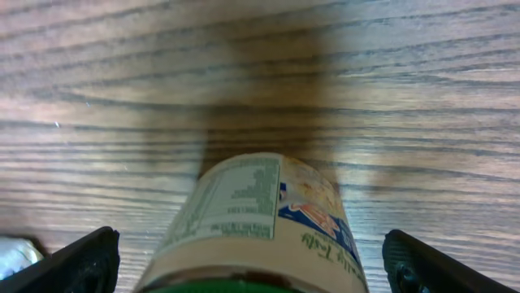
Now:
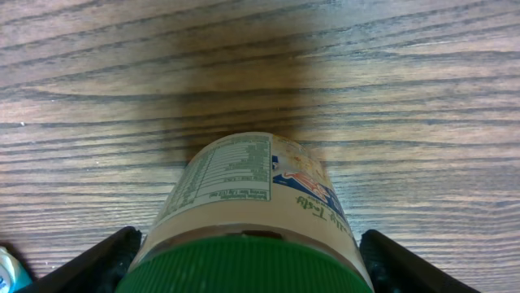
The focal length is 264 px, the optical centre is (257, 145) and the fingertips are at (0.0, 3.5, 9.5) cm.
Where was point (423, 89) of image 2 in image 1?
[475, 117]
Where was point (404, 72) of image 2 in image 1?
[455, 98]
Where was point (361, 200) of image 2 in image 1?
[392, 227]
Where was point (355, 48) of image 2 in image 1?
[404, 70]
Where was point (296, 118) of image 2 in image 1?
[333, 138]
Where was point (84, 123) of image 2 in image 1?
[115, 128]
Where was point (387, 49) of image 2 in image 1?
[440, 73]
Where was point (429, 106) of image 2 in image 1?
[479, 136]
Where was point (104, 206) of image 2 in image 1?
[128, 210]
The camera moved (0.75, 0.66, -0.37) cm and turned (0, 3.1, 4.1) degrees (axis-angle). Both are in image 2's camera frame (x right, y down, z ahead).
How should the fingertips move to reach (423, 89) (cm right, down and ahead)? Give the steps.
Same point in image 1: (475, 117)
Lens distortion: small
With the camera's turn undone = (475, 117) rotated by (0, -3.1, -4.1) degrees = (450, 104)
Shift in x = 450 - 423 = 27 px
Pixels from centre = 450 - 257 = 193 px
Depth = (focal length × move right - pixels from centre × move ahead) / shift = (264 × 0.75 - 193 × (-0.37)) / 27 = (198 - (-71.41)) / 27 = 269.41 / 27 = 10.0 cm
Right of the camera = (x - centre x) × depth / focal length = (423 - 257) × 10.0 / 264 = 6.3 cm
Down from the camera = (y - centre y) × depth / focal length = (89 - 145) × 10.0 / 264 = -2.1 cm
From the fingertips = (right, down, depth) - fingertips = (6.3, -2.1, 10.0) - (0.0, 3.5, 9.5) = (6.3, -5.6, 0.5) cm
If I closed now, would that point be between the fingertips? no
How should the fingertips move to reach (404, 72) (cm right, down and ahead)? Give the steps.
Same point in image 1: (455, 98)
Lens distortion: small
With the camera's turn undone = (455, 98) rotated by (0, -3.1, -4.1) degrees = (430, 87)
Shift in x = 430 - 404 = 26 px
Pixels from centre = 430 - 257 = 173 px
Depth = (focal length × move right - pixels from centre × move ahead) / shift = (264 × 0.75 - 173 × (-0.37)) / 26 = (198 - (-64.01)) / 26 = 262.01 / 26 = 10.1 cm
Right of the camera = (x - centre x) × depth / focal length = (404 - 257) × 10.1 / 264 = 5.6 cm
Down from the camera = (y - centre y) × depth / focal length = (72 - 145) × 10.1 / 264 = -2.8 cm
From the fingertips = (right, down, depth) - fingertips = (5.6, -2.8, 10.1) - (0.0, 3.5, 9.5) = (5.6, -6.3, 0.6) cm
If I closed now, would that point be between the fingertips? no
